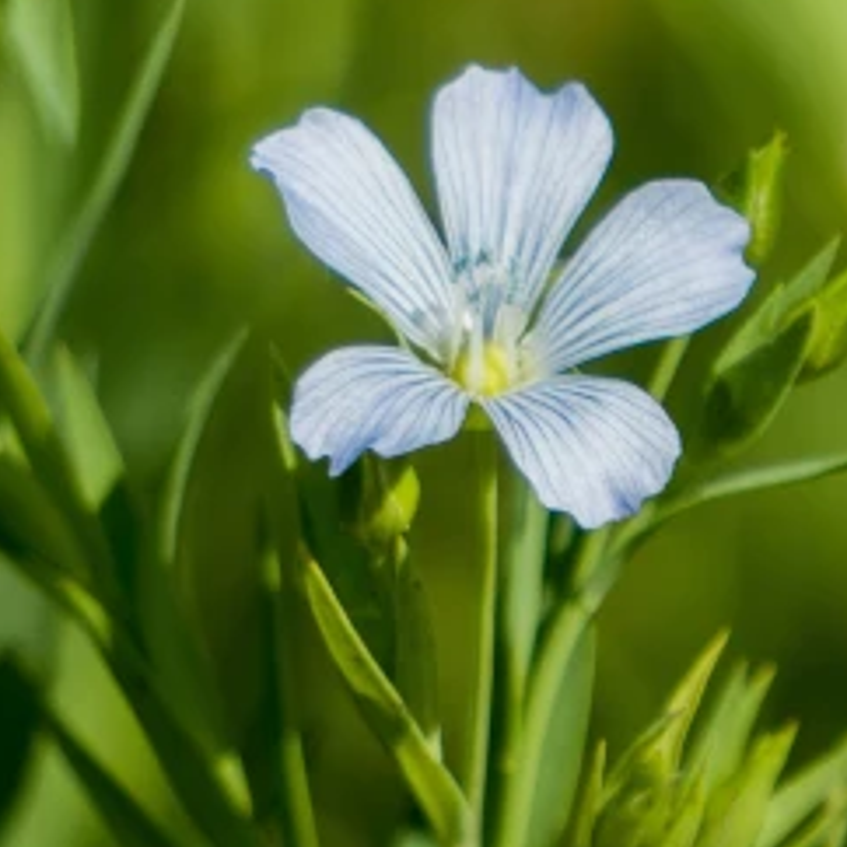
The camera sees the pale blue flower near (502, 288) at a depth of 18.4 cm.
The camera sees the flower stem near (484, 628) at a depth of 17.1 cm.
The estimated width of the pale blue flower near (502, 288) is 2.0 cm.
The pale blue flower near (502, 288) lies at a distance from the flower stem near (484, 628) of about 1.9 cm.
